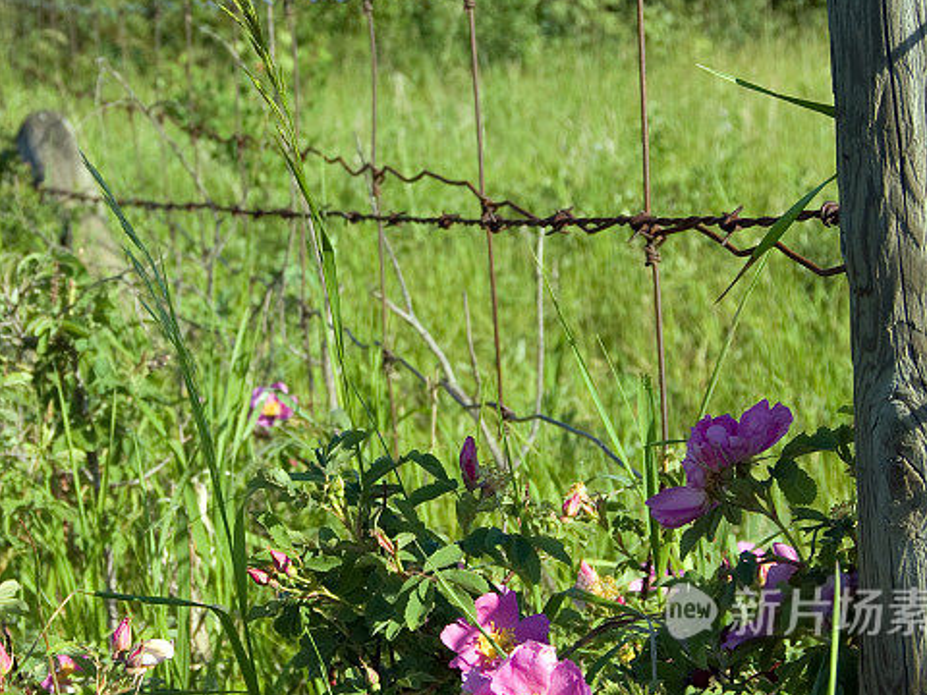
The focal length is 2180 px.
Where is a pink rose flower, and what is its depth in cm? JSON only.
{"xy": [717, 460], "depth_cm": 102.8}
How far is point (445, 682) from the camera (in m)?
1.070
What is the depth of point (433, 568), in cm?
103.4
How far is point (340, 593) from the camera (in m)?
1.082
